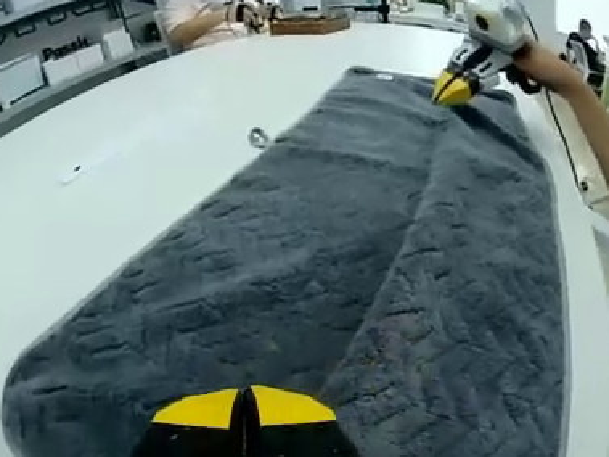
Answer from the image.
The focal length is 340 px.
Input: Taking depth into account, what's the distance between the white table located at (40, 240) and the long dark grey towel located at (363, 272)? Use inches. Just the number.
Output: 11.6
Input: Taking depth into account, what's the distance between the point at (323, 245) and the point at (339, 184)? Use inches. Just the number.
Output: 3.2
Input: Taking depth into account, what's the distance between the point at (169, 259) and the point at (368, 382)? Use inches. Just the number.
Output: 6.2
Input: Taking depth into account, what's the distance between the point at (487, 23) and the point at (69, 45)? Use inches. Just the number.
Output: 115.6
